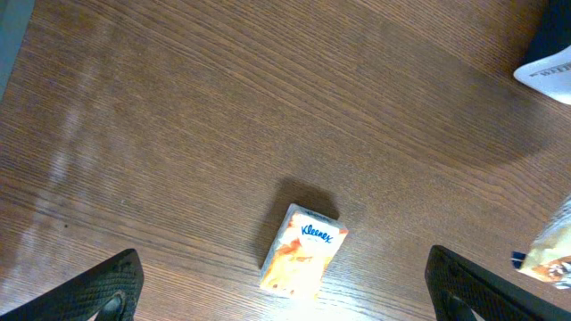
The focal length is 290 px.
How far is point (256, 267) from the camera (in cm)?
26.7
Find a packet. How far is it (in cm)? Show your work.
Location: (312, 234)
Opposite edges: (284, 295), (320, 214)
Span in pixels = √((320 − 284)² + (295 − 214)²) = 89 px
Real span ≈ 7.5 cm
Distance from the camera = focal length × real span ÷ span in pixels = 290 × 7.5 ÷ 89 = 24.4 cm
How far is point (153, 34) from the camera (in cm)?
22.7
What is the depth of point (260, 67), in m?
0.242
